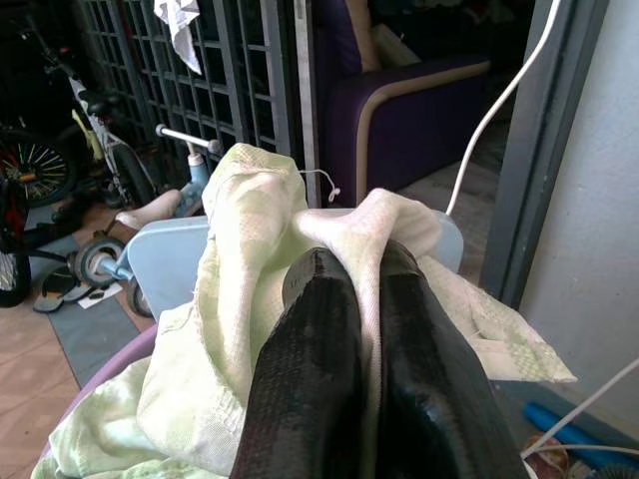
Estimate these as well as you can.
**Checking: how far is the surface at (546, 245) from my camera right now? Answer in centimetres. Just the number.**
78.7

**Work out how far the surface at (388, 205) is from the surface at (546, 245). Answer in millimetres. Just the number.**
819

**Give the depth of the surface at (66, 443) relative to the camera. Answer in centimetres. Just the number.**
26.7

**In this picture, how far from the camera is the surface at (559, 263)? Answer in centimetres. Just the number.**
78.4

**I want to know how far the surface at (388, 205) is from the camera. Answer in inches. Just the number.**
3.4

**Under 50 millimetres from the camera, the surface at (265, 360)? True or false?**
false

